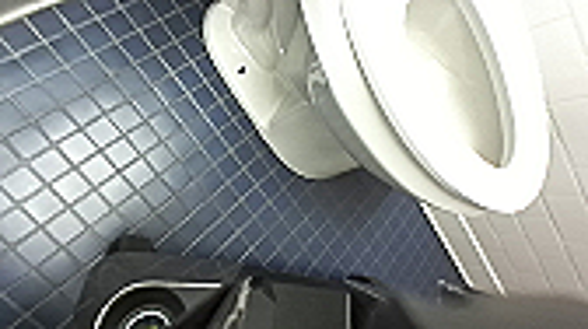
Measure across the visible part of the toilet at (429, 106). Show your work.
Actual span ≈ 56.3 cm
Edge pixels: (243, 106), (544, 106)
Span in pixels = 544 - 243 = 301 px
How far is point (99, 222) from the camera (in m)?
0.590
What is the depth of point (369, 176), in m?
0.937
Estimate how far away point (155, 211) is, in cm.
63.9
